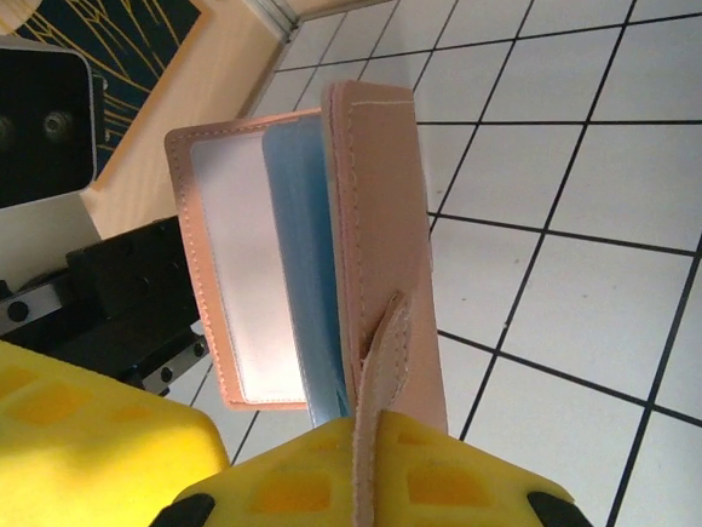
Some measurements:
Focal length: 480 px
Pixel (174, 389): how much farther than pixel (568, 49)? Roughly 4.8 in.
Measure pixel (427, 474) to pixel (174, 303), straight line. About 5.4 in.
What's the depth of pixel (174, 303) in this frame? 7.1 in from the camera.
Is pixel (316, 76) farther from the camera than pixel (427, 474), or is it the other way around? Looks like pixel (316, 76).
Next, the distance between pixel (174, 389) and pixel (568, 49). Looks like 21.0 in.
Range to pixel (536, 52)? I'd say 17.5 in.
Range to pixel (560, 456)? Looks like 11.5 in.
Calculate the distance from pixel (560, 456) to pixel (316, 76). It comes to 21.9 in.
